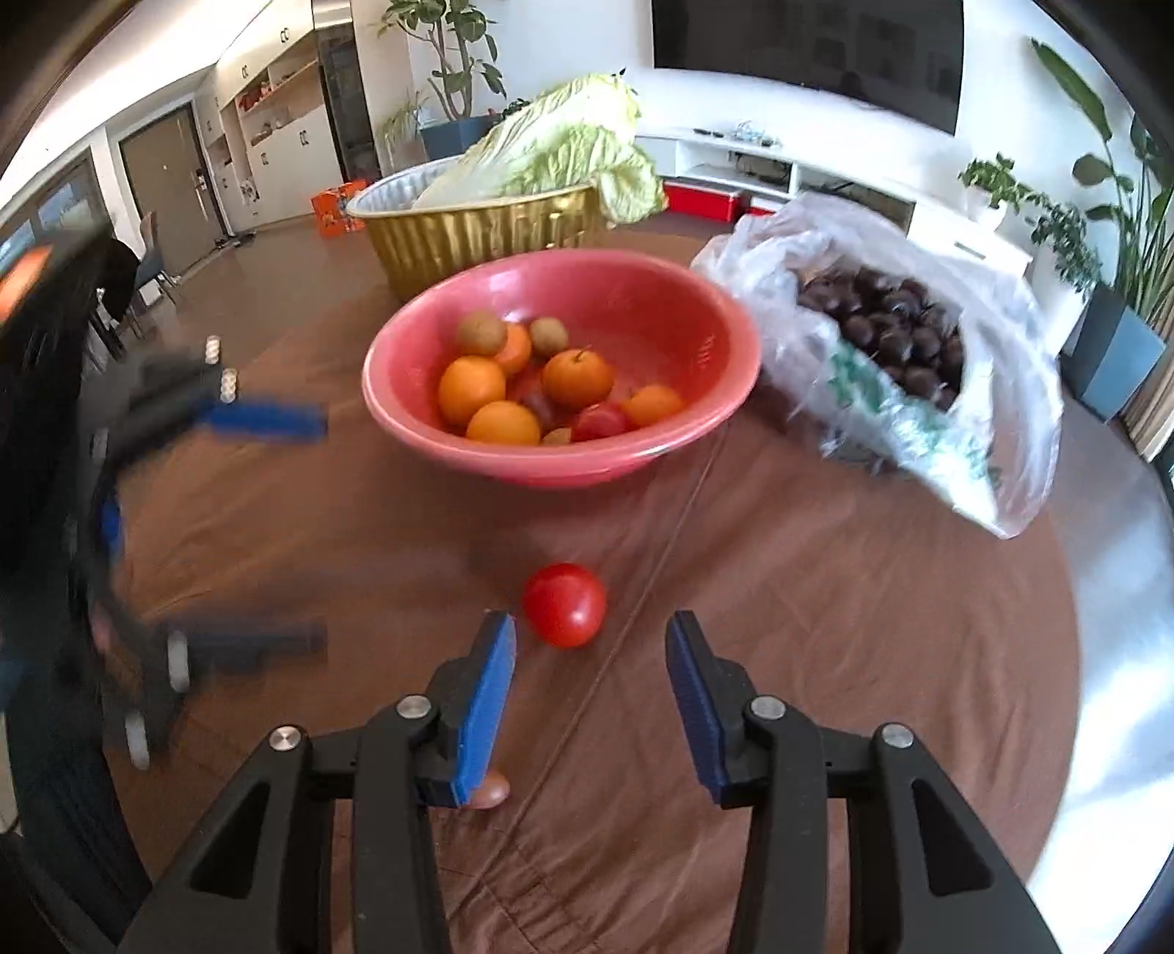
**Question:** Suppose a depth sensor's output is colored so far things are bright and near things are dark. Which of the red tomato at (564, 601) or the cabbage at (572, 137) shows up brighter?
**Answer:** The cabbage

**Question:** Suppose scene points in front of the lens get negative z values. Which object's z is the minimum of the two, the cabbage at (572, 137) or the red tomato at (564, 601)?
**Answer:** The cabbage

